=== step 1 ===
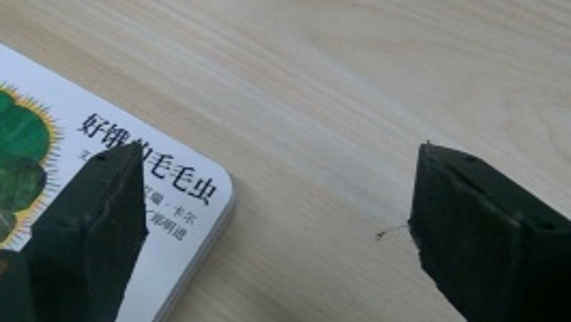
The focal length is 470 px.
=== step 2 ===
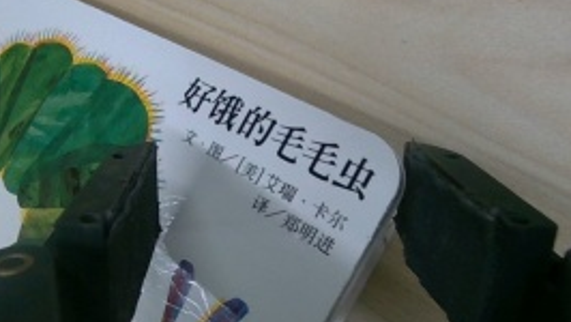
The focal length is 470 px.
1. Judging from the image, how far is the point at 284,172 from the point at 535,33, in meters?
0.088
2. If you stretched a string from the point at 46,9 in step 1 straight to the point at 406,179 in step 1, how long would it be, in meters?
0.163
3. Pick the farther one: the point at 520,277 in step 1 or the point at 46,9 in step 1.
point at 46,9 in step 1
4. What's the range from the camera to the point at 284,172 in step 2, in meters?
0.097
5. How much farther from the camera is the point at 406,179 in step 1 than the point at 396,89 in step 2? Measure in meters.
0.024
